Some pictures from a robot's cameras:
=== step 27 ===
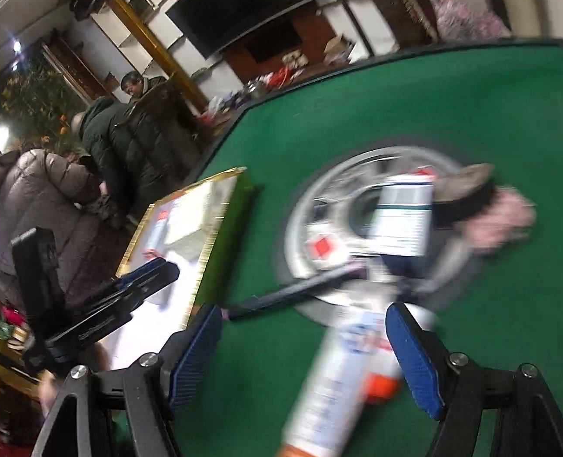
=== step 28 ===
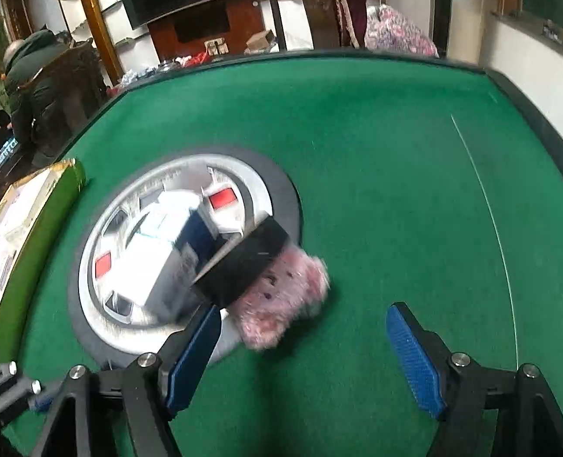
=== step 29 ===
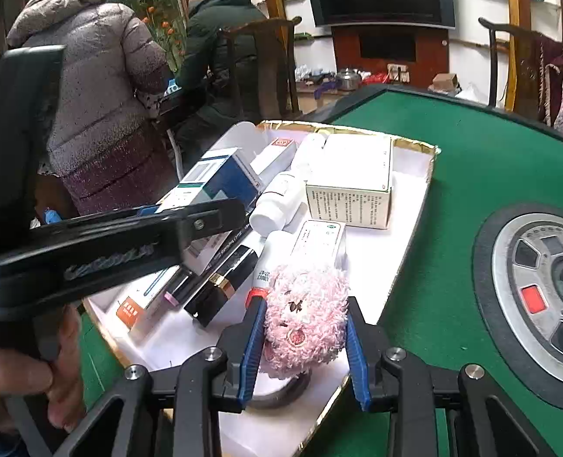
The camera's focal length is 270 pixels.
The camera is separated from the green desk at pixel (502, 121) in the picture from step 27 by 8.0 inches.
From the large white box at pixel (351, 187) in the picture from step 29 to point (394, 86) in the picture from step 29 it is 19.8 inches.
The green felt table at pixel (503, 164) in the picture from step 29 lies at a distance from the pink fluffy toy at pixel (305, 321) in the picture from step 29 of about 13.6 inches.
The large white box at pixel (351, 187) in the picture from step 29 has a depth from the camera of 8.1 inches.
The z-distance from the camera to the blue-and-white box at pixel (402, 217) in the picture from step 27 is 6.8 inches.
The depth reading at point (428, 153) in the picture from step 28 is 8.1 inches.
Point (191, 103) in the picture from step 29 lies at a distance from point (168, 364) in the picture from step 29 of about 56.4 inches.
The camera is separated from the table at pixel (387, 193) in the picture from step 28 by 7.4 inches.
